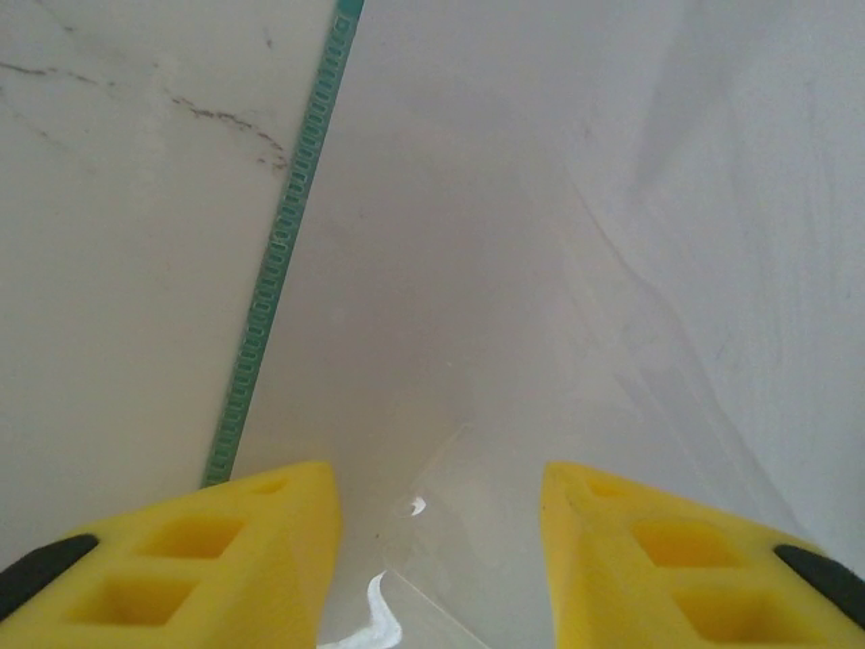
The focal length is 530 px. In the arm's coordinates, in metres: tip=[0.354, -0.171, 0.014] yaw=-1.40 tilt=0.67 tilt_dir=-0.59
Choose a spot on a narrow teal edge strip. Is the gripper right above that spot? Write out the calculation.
Narrow teal edge strip: at (277, 258)
Going straight down, the gripper lands at: (420, 476)
Offset right in the picture: about -0.027 m
Offset up in the picture: about 0.040 m
Picture right, in the arm's axes = (cos(yaw), sin(yaw)) = (cos(-1.40), sin(-1.40)) = (0.170, -0.985)
Picture up, in the arm's axes = (-sin(yaw), cos(yaw)) = (0.985, 0.170)
Move = offset right * picture right + offset up * picture up = -0.027 * (0.170, -0.985) + 0.040 * (0.985, 0.170) = (0.035, 0.033) m
Target = tip + move = (0.354, -0.171) + (0.035, 0.033) = (0.389, -0.138) m
Distance to move = sqrt(0.035^2 + 0.033^2) = 0.048 m
Lined up (within 0.02 m)? 0.048 >= 0.02, so no
